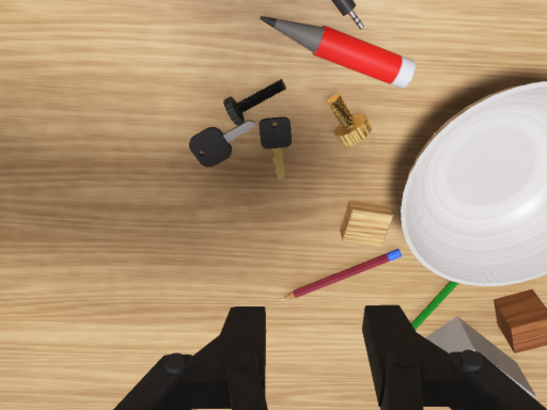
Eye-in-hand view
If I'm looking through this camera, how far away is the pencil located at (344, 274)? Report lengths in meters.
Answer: Approx. 0.39 meters.
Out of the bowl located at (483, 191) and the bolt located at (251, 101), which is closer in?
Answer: The bolt.
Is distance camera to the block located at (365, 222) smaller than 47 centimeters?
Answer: Yes.
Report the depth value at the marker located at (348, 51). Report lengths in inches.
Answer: Approx. 11 inches.
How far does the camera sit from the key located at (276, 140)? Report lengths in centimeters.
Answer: Approx. 33 centimeters.
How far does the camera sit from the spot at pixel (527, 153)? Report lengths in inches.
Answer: Approx. 13 inches.
